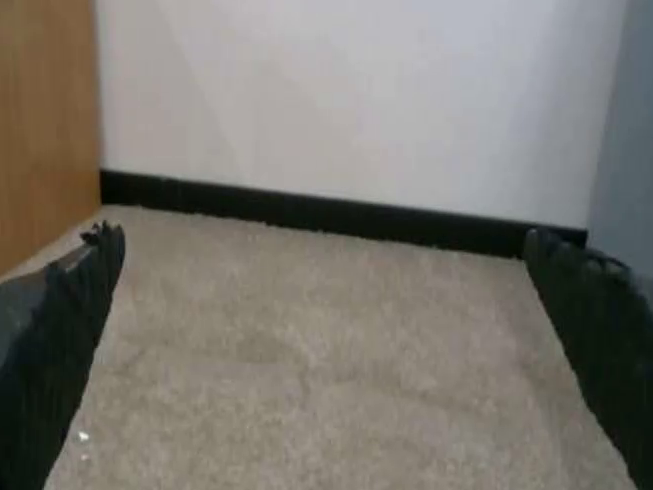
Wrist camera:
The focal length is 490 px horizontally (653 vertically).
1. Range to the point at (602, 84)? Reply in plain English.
About 749 mm.
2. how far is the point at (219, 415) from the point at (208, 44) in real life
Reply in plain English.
roughly 518 mm
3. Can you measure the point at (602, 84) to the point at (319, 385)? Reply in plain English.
About 558 mm, straight-line.
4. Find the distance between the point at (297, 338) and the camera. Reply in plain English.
Estimated at 576 mm.
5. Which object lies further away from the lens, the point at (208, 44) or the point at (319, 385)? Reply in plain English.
The point at (208, 44) is the more distant one.
